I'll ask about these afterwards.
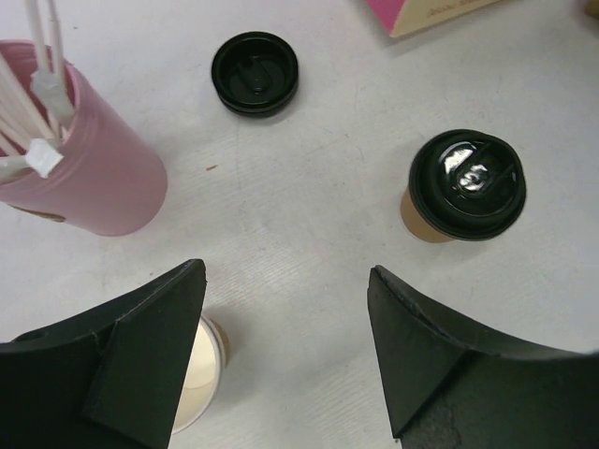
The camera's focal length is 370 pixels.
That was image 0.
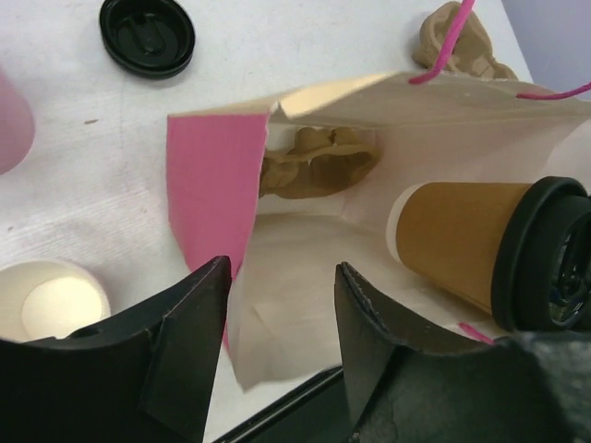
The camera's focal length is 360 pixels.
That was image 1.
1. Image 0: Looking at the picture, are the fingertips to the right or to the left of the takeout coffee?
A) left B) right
A
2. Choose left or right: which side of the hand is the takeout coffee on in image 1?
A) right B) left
A
